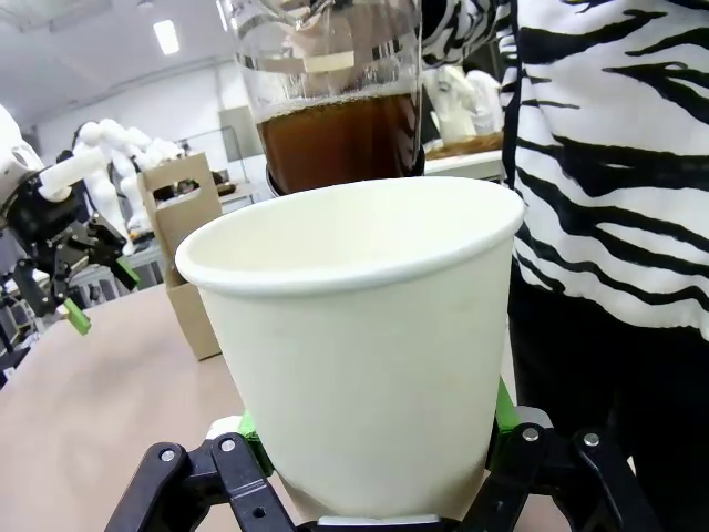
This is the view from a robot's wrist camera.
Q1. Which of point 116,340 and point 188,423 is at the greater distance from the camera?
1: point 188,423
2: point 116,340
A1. 2

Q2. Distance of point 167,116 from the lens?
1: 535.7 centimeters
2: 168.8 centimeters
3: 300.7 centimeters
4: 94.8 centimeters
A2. 1

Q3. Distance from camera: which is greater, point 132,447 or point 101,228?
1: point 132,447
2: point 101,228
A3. 2

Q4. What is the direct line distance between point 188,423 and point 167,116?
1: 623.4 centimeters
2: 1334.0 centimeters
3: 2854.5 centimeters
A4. 1

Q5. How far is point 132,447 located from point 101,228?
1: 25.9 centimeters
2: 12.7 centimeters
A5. 1

